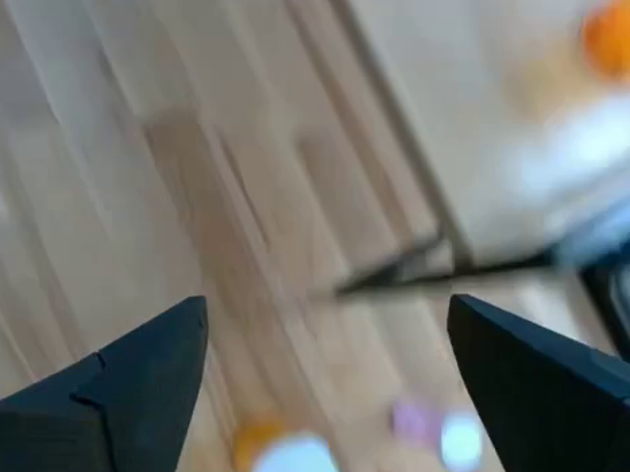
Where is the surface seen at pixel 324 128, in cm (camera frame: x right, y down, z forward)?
(0.7, -7.8, 32.1)

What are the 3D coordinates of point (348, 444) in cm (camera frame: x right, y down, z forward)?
(2.2, 13.8, 28.9)

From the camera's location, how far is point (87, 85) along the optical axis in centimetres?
26.7

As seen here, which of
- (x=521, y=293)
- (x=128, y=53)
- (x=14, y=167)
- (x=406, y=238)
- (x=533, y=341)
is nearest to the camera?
(x=533, y=341)

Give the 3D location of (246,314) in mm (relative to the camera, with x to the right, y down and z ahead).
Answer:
(-45, 51, 279)

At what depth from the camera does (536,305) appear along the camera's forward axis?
362 millimetres

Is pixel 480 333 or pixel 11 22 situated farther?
pixel 11 22

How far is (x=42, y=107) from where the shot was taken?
25.6 centimetres

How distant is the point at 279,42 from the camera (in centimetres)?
32.0

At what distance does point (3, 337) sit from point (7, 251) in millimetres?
48

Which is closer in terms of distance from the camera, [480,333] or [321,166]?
[480,333]

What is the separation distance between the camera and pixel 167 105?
0.283 metres

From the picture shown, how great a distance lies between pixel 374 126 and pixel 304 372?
0.188m

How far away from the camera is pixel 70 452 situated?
0.166 ft

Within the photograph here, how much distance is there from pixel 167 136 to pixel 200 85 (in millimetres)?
44

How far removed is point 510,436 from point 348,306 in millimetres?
222

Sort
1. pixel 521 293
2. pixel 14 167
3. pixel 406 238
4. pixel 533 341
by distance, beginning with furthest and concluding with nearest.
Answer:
pixel 521 293
pixel 406 238
pixel 14 167
pixel 533 341

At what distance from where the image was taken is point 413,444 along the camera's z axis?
1.001 feet

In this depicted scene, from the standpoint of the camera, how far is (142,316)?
257 millimetres

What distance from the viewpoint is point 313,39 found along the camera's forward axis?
0.330 m

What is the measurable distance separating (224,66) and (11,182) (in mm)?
155

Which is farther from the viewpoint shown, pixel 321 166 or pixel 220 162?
pixel 321 166

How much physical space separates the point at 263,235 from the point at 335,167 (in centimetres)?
7.4
